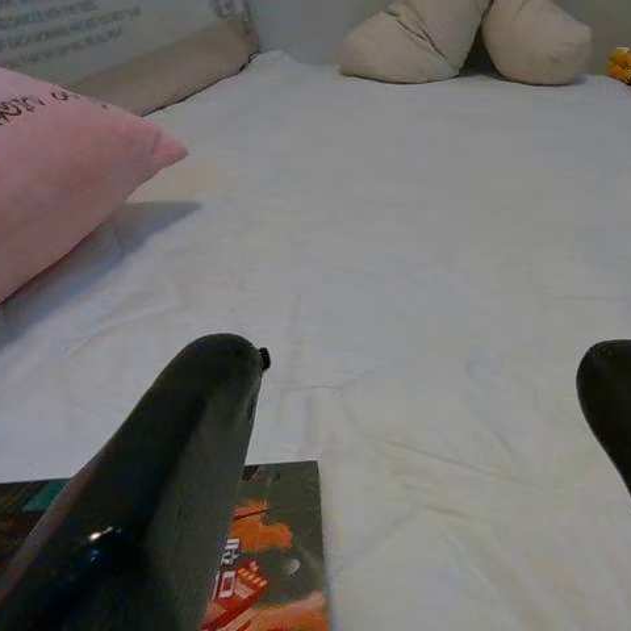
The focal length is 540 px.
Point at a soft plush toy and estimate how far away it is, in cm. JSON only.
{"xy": [418, 40], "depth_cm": 99.2}
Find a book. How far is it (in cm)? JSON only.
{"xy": [270, 585], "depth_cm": 22.0}
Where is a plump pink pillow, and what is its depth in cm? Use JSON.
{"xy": [57, 158], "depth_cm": 37.1}
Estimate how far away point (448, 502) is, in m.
0.263
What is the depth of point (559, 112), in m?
0.846
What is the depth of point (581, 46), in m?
0.966
